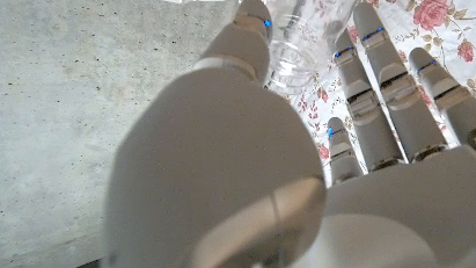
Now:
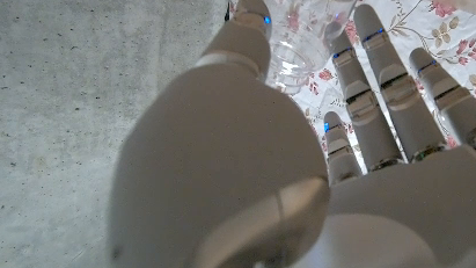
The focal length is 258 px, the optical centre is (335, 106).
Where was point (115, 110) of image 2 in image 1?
[186, 58]
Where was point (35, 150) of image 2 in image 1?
[116, 79]
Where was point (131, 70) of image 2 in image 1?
[206, 22]
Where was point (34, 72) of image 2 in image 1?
[126, 5]
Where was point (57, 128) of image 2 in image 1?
[137, 63]
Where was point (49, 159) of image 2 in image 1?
[126, 91]
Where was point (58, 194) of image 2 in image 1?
[129, 125]
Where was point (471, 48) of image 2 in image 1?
out of view
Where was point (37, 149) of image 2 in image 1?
[118, 79]
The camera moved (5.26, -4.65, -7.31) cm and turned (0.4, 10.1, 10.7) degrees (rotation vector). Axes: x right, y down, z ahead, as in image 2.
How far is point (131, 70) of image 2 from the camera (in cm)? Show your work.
In image 1: (206, 22)
Lens distortion: small, but non-square pixels can throw off triangulation
Estimated depth ~ 85.9 cm
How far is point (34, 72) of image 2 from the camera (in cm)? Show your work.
In image 1: (126, 5)
Lens distortion: small, but non-square pixels can throw off triangulation
Estimated depth ~ 67.2 cm
